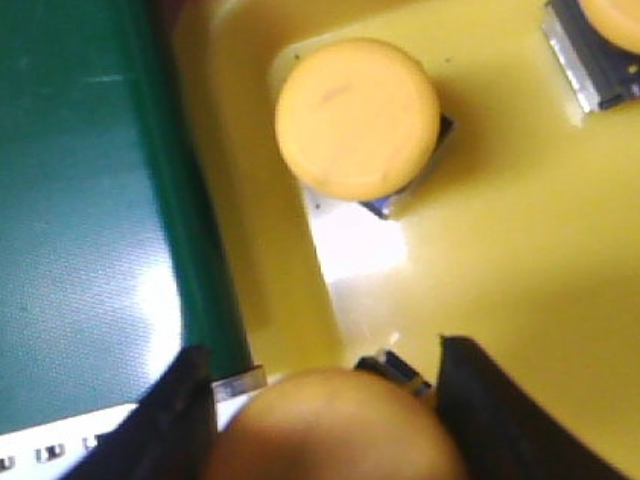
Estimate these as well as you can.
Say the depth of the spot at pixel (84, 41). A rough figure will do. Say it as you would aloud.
nineteen centimetres
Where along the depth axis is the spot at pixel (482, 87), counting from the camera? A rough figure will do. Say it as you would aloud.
twenty-four centimetres
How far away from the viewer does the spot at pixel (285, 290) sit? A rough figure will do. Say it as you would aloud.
twenty-three centimetres
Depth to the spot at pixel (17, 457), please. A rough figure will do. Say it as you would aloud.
twenty centimetres
